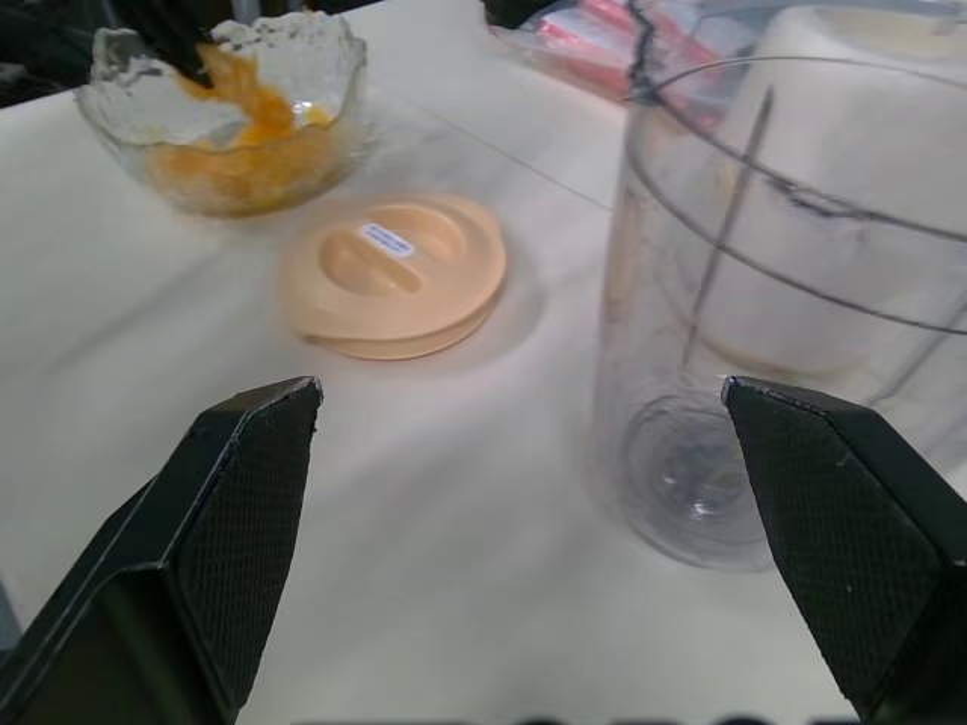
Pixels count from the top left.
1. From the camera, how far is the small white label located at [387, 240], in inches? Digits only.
13.2
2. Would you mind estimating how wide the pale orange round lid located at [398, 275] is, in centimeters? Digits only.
12.2
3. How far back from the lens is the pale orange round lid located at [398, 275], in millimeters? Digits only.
327
